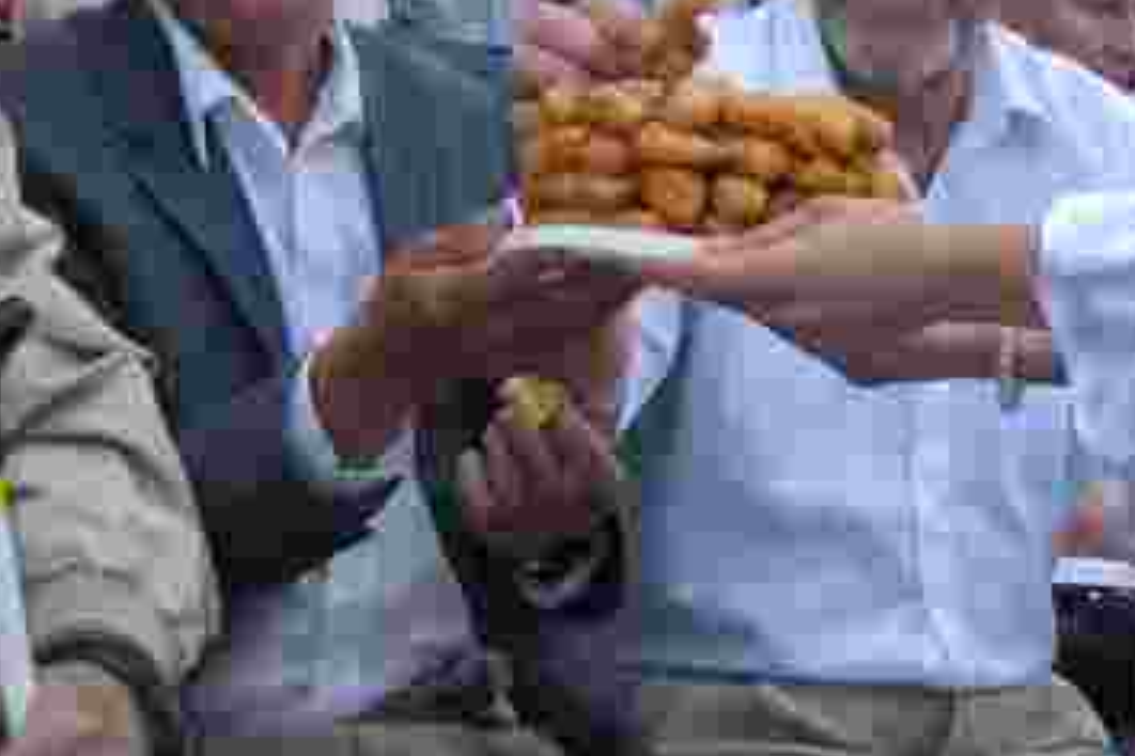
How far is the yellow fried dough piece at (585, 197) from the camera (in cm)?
280.3
